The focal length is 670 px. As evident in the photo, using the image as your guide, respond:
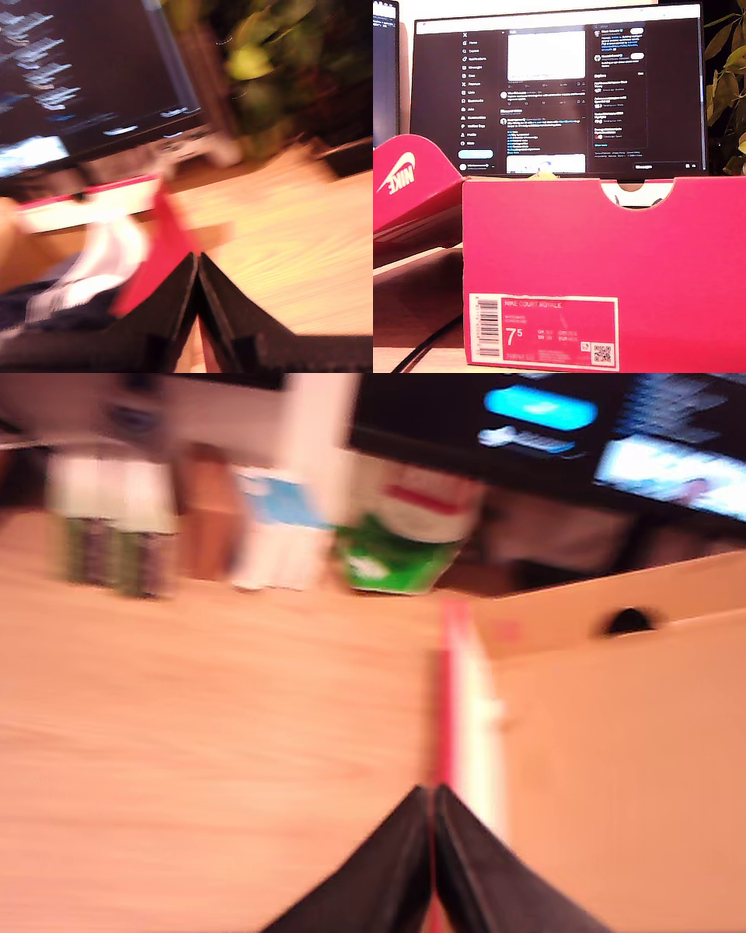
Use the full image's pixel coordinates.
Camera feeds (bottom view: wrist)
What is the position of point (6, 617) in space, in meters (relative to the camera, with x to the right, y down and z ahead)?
(-0.216, -0.021, 0.413)

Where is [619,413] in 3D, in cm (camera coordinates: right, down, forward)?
(17.2, -16.7, 46.0)

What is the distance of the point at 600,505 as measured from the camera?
490 mm

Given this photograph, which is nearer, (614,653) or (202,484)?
(614,653)

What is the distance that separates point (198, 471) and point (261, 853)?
343mm

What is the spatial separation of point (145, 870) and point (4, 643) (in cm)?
18.6

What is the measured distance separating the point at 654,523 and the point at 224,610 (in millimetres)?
324

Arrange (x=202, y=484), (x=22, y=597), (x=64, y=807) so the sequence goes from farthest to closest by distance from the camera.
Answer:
(x=202, y=484), (x=22, y=597), (x=64, y=807)

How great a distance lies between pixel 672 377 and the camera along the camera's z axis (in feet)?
1.471

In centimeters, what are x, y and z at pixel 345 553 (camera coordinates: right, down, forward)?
(-2.3, -8.3, 56.2)

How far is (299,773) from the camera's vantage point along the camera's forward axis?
0.345 m

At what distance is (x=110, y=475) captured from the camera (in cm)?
50.1

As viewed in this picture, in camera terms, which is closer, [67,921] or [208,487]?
[67,921]

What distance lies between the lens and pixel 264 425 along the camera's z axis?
582mm

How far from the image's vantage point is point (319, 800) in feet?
1.088

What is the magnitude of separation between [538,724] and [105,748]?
0.230 m

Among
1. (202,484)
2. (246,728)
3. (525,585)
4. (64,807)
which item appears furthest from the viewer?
(525,585)

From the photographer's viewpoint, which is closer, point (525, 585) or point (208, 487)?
point (208, 487)

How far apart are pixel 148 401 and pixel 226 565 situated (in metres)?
0.166

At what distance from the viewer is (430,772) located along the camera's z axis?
0.366 m

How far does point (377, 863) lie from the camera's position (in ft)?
0.320

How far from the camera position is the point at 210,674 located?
0.403 m

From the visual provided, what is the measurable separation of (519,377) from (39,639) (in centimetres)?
34.6
